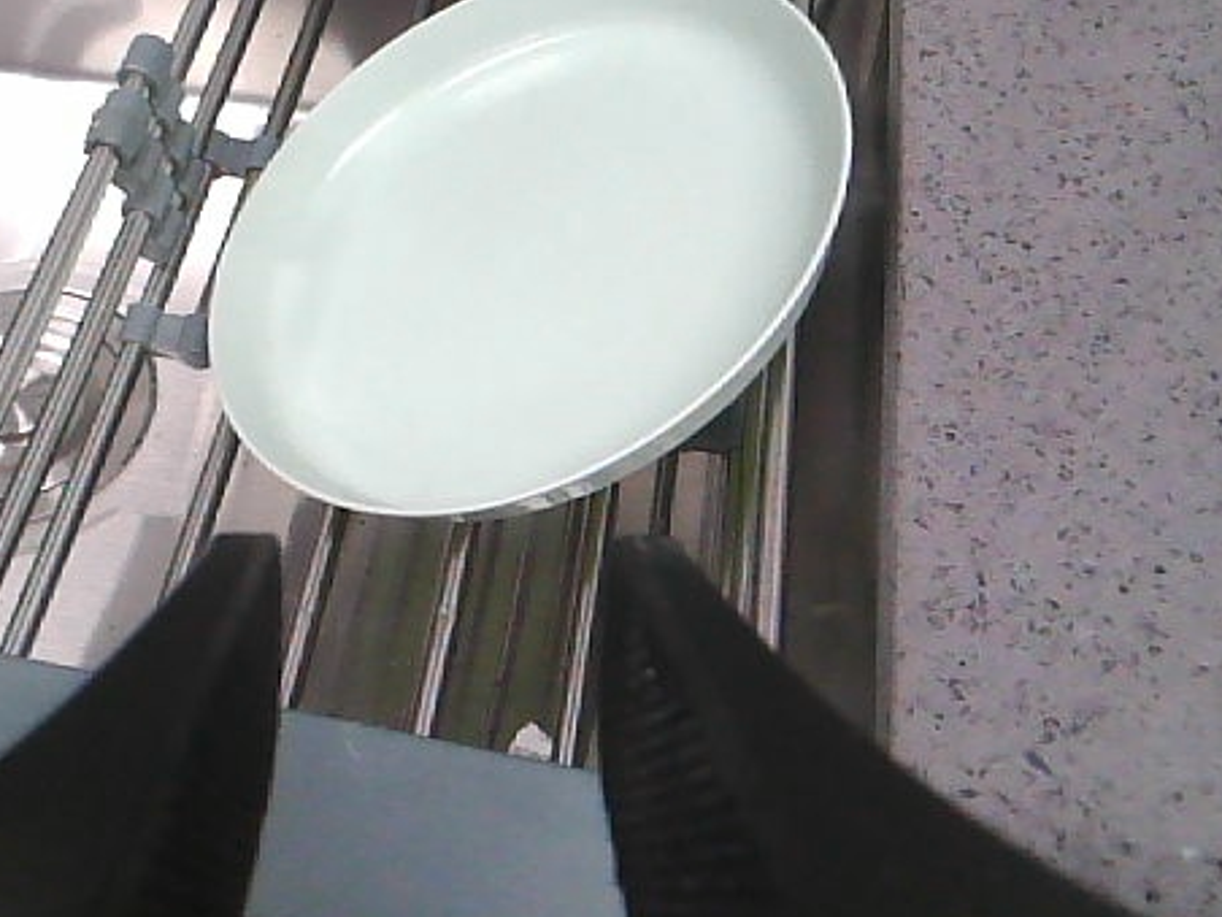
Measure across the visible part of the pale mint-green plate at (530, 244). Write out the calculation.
Physical size ≈ 17.5 cm
Edge pixels: (222, 399), (846, 87)
Apparent size = √((846 - 222)² + (399 - 87)²) = 698 px
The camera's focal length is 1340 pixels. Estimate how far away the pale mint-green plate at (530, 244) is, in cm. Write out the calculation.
Depth = focal length · physical size / apparent size = 1340 · 17.5 / 698 = 33.6 cm
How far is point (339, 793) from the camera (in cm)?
23.6
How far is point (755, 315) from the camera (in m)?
0.297
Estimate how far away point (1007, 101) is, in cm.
32.8
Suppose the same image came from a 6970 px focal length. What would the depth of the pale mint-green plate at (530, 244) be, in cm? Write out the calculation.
Depth = focal length · physical size / apparent size = 6970 · 17.5 / 698 = 174.7 cm
